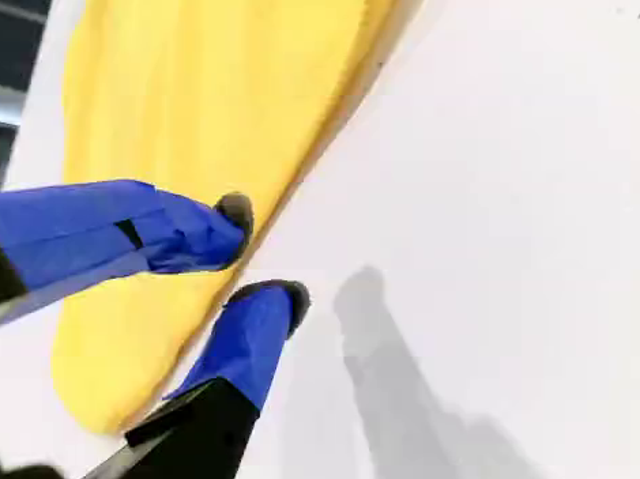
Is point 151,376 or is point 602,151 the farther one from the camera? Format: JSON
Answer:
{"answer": "point 151,376"}
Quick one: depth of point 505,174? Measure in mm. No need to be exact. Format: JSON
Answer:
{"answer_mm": 127}
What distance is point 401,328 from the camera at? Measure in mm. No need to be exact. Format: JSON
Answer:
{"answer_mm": 143}
